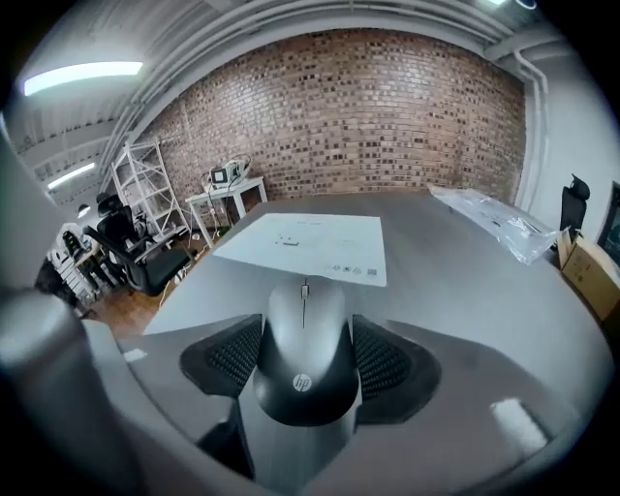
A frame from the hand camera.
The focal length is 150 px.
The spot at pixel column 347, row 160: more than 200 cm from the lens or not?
No
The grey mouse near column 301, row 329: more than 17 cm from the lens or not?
No
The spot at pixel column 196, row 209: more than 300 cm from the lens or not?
No
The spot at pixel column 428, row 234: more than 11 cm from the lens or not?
Yes
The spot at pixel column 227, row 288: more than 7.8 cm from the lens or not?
Yes
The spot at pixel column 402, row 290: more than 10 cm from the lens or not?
Yes
